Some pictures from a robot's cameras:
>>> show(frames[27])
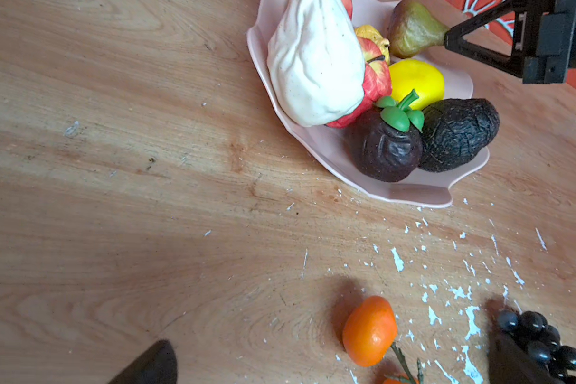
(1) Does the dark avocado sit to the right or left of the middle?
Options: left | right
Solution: right
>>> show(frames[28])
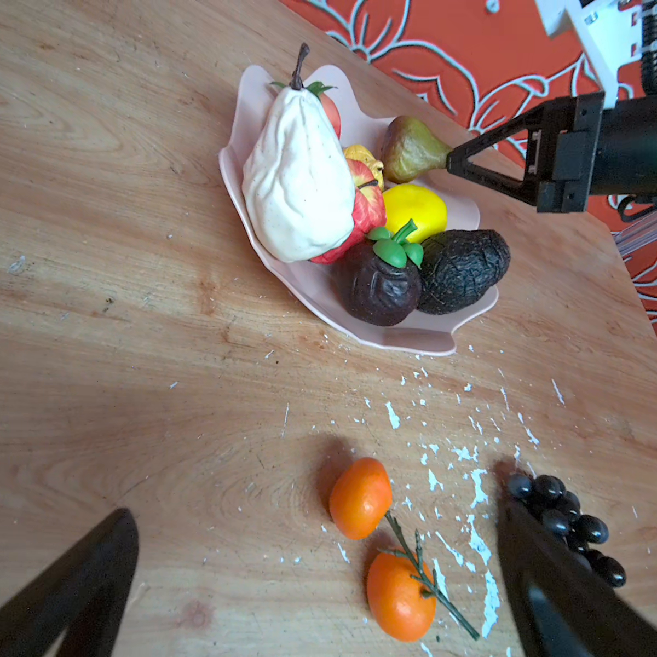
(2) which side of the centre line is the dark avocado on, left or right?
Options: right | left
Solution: right
